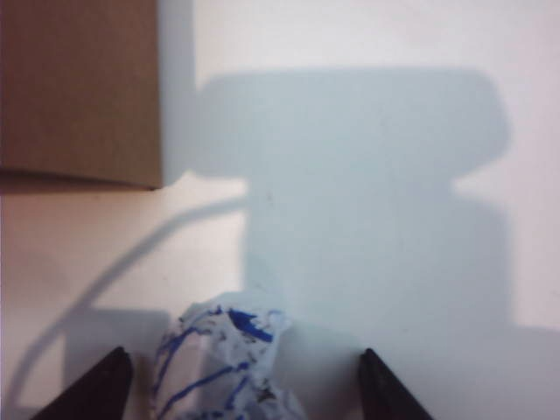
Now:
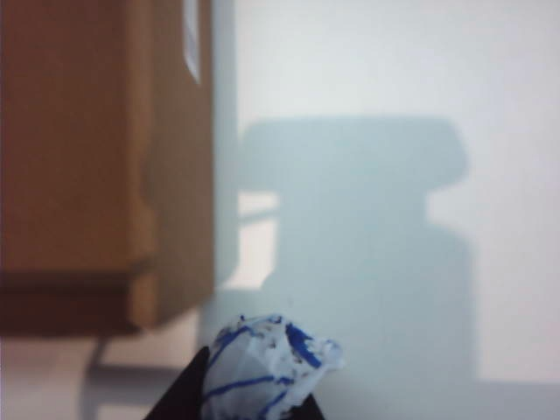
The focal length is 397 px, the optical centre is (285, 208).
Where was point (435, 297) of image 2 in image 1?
[460, 198]
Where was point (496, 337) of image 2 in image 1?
[543, 249]
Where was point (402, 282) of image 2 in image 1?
[415, 179]
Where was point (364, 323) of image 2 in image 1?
[364, 236]
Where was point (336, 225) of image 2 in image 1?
[326, 105]
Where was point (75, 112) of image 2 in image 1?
out of view
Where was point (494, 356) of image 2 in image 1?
[540, 275]
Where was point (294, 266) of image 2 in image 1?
[270, 163]
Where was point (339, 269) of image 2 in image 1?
[330, 166]
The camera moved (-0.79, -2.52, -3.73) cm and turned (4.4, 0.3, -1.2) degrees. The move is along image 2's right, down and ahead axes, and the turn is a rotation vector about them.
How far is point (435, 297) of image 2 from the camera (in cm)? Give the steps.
Match in image 1: (460, 198)
Lens distortion: small
Without the rotation = (460, 198) rotated by (-4.4, -0.3, 1.2) degrees = (458, 232)
Parallax in y = 232 - 297 = -65 px
Pixels from centre = 232 - 208 = 24 px
Depth = (focal length × move down - pixels from centre × move ahead) / parallax = (397 × (-2.52) - 24 × (-3.73)) / (-65) = (-1000.44 - (-89.52)) / (-65) = -910.92 / (-65) = 14.0 cm
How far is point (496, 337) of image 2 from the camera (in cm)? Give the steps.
Match in image 1: (543, 249)
Lens distortion: small
Without the rotation = (543, 249) rotated by (-4.4, -0.3, 1.2) degrees = (542, 285)
Parallax in y = 285 - 337 = -52 px
Pixels from centre = 285 - 208 = 77 px
Depth = (focal length × move down - pixels from centre × move ahead) / parallax = (397 × (-2.52) - 77 × (-3.73)) / (-52) = (-1000.44 - (-287.21)) / (-52) = -713.23 / (-52) = 13.7 cm
